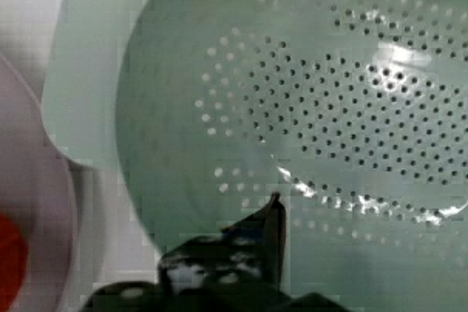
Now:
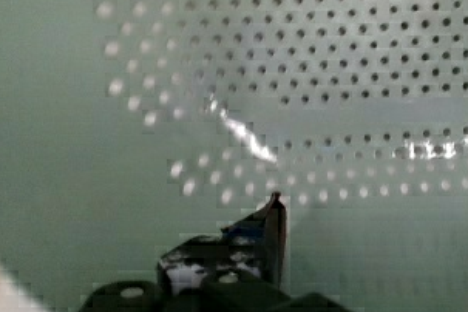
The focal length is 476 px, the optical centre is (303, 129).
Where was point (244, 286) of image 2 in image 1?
on the gripper
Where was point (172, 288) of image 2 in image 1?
on the gripper
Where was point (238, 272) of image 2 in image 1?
on the gripper
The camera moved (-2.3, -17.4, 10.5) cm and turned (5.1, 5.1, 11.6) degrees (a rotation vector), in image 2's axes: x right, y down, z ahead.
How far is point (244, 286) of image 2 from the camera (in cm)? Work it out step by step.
Same point in image 1: it moves with the camera, so can't triangulate
Estimated depth: about 9.9 cm
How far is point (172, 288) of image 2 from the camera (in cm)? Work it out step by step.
Same point in image 1: it moves with the camera, so can't triangulate
Estimated depth: about 10.4 cm
